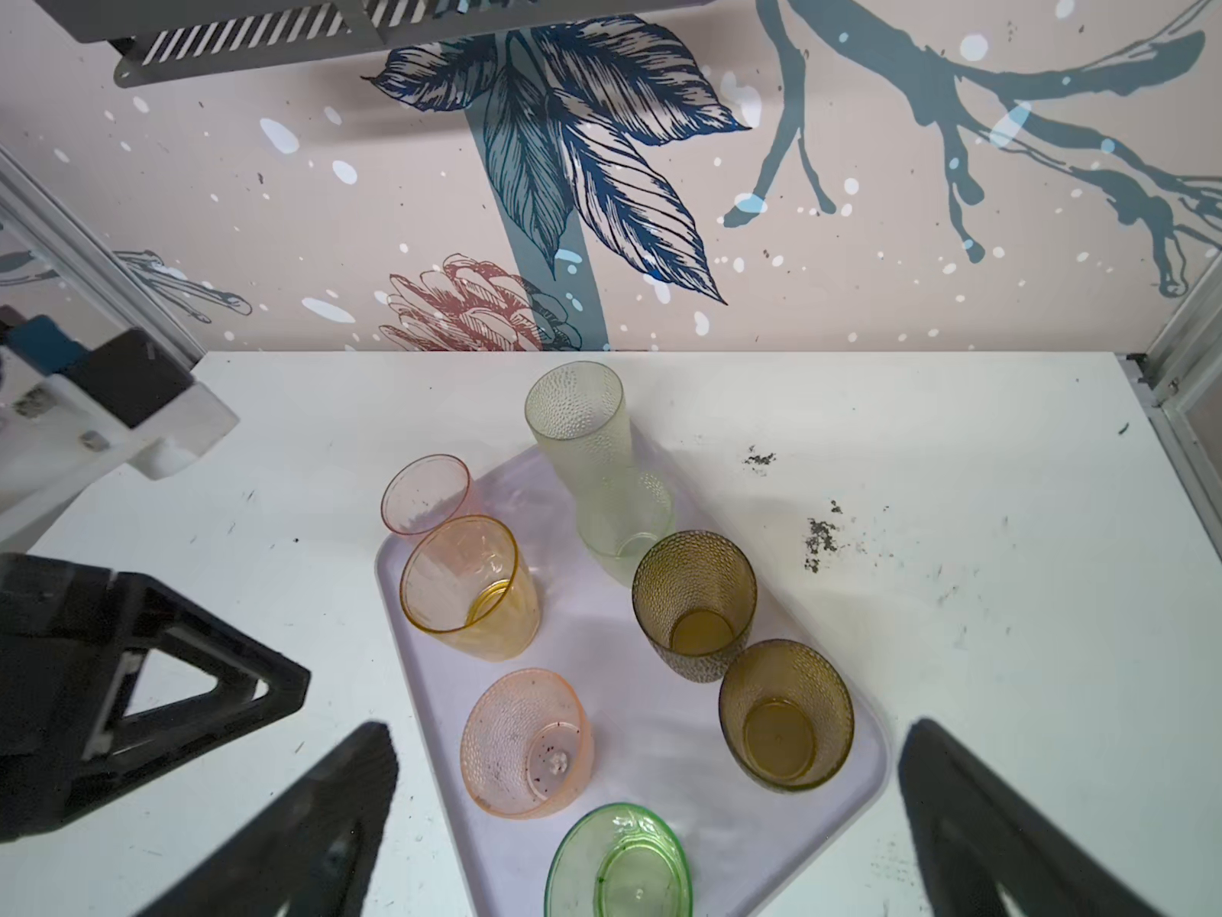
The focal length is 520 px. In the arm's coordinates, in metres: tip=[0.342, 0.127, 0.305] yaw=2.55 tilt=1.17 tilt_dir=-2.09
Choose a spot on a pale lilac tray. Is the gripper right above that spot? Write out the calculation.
Pale lilac tray: at (655, 755)
Going straight down, the gripper lands at: (722, 861)
Gap right in the image: about -0.040 m
Gap up in the image: about 0.055 m
Image right, in the arm's axes = (cos(yaw), sin(yaw)) = (cos(2.55), sin(2.55)) = (-0.830, 0.558)
Image up, in the arm's axes = (-sin(yaw), cos(yaw)) = (-0.558, -0.830)
Move = gap right * image right + gap up * image up = -0.040 * (-0.830, 0.558) + 0.055 * (-0.558, -0.830) = (0.003, -0.068) m
Target = tip + move = (0.342, 0.127) + (0.003, -0.068) = (0.345, 0.059) m
Distance to move = sqrt(0.003^2 + (-0.068)^2) = 0.068 m
Lined up (within 0.02 m)? 0.068 >= 0.02, so no
